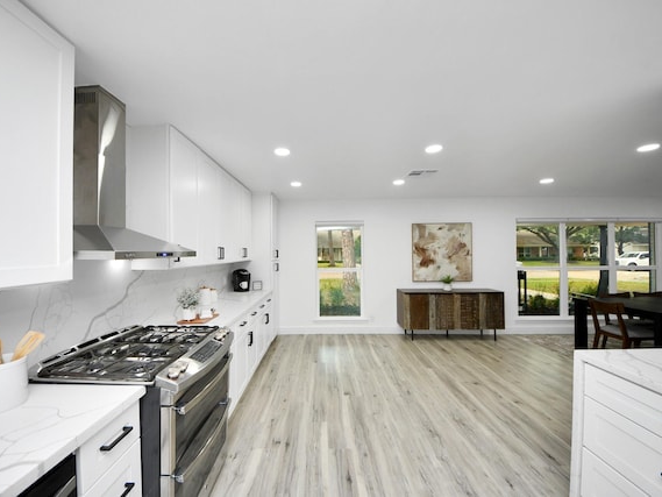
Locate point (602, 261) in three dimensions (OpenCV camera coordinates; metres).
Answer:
(4.97, 0.24, 5.61)

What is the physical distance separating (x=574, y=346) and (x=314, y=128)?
17.0ft

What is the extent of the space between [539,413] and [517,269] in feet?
10.8

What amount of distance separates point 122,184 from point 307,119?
4.10 ft

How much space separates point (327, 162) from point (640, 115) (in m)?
2.40

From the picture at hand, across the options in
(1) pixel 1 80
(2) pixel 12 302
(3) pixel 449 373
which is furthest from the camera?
(3) pixel 449 373

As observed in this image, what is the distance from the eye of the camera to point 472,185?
4379 millimetres

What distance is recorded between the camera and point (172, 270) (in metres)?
2.76

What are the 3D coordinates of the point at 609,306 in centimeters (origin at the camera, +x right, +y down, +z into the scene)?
(326, 69, 359)

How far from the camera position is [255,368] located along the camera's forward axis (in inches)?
133

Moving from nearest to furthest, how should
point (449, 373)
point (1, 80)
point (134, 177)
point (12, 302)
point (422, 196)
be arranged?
point (1, 80) < point (12, 302) < point (134, 177) < point (449, 373) < point (422, 196)

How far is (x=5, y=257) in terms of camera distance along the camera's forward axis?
0.94 metres

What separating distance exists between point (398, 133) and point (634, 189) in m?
4.82

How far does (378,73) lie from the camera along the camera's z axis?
1.54 meters

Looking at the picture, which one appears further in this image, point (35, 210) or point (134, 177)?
point (134, 177)

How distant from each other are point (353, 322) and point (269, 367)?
205 centimetres

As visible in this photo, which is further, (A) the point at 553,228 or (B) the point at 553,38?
(A) the point at 553,228

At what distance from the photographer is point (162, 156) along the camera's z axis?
2.03 m

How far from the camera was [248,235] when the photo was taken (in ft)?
14.1

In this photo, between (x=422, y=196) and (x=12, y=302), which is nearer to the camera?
(x=12, y=302)

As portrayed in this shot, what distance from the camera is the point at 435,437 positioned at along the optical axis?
7.80ft

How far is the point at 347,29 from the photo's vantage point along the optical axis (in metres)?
1.22

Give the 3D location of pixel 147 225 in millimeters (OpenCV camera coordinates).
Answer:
(-1316, -165, 2003)
